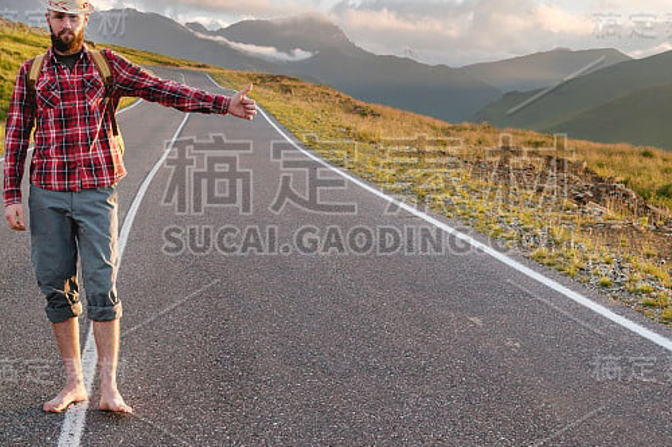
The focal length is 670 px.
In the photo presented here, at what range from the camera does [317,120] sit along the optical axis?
95.4 feet

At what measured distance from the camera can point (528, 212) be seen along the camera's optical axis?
10874 millimetres

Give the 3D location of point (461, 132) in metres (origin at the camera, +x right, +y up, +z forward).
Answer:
(5.66, 4.11, 29.74)

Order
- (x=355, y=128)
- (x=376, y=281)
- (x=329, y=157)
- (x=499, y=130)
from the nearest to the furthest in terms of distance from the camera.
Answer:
(x=376, y=281)
(x=329, y=157)
(x=355, y=128)
(x=499, y=130)

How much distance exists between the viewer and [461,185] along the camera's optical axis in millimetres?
13279

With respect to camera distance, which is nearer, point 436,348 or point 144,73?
point 144,73

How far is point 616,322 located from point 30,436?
14.7ft

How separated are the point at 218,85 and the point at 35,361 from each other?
161 ft

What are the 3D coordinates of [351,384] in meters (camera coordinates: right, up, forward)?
(0.10, -1.05, 4.41)

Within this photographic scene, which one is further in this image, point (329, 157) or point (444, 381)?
point (329, 157)

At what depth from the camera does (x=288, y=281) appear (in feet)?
22.3

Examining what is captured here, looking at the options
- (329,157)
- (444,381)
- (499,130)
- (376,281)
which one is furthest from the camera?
(499,130)

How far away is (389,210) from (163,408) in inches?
270

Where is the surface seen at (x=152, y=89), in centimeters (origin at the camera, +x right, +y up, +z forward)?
(-112, 82, 411)

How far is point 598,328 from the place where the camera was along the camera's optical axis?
5492 mm

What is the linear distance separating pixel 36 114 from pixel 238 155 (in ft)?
43.6

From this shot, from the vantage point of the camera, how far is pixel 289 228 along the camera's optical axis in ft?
30.1

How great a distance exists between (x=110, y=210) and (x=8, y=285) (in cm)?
318

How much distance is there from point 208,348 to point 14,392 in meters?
1.30

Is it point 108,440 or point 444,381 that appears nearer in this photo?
point 108,440

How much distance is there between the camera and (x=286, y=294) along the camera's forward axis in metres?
6.34

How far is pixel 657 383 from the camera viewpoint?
447 centimetres

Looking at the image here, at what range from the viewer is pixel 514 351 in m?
4.99
